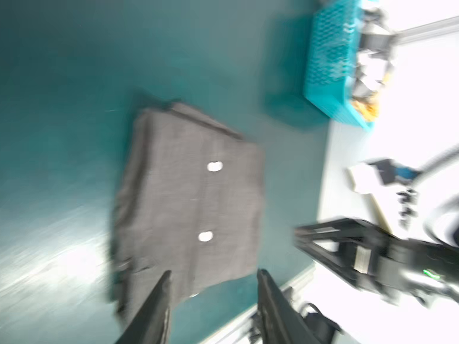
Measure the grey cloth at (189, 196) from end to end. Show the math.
Physical span ~ 22.2 cm
Edges: (188, 296), (190, 107)
Span in pixels = sqrt((190 - 188)**2 + (296 - 107)**2) = 189 px
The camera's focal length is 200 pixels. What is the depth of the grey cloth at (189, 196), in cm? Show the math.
Distance = focal length * physical span / span in pixels = 200 * 22.2 / 189 = 23.5 cm
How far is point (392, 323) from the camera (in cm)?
58.4
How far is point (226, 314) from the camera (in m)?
0.38
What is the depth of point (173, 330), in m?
0.29
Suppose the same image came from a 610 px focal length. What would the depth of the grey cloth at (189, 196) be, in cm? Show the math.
Distance = focal length * physical span / span in pixels = 610 * 22.2 / 189 = 71.7 cm
